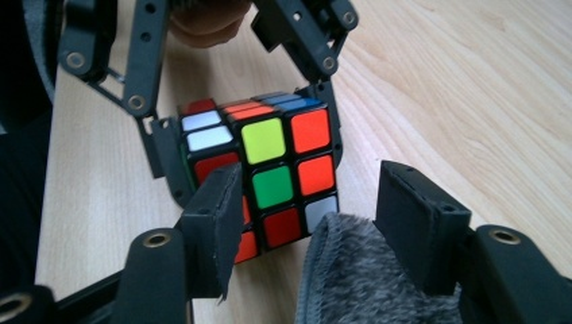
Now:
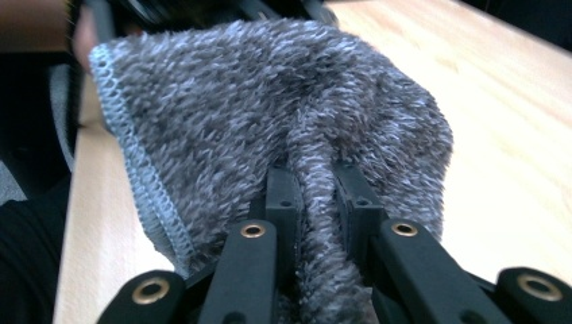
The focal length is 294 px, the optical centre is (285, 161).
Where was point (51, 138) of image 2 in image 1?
[27, 63]
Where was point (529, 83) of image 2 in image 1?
out of view
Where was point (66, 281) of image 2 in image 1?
[49, 241]
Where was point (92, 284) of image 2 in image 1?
[80, 247]
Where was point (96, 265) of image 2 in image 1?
[84, 224]
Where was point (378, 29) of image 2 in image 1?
out of view
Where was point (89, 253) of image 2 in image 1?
[76, 209]
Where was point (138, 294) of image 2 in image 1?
on the gripper
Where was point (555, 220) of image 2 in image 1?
out of view
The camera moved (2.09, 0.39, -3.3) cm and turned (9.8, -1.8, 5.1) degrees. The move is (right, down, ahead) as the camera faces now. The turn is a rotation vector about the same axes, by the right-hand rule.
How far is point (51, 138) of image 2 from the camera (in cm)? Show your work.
In image 1: (27, 63)
Lens distortion: small
Corrected for the turn = (27, 63) rotated by (-9.8, 1.8, -5.1) degrees = (46, 139)
Parallax in x = 46 − 51 = -5 px, too small to triangulate
Depth ≈ 37.5 cm
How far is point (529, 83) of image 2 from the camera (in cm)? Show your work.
In image 1: out of view, so can't triangulate
Depth ≈ 34.5 cm
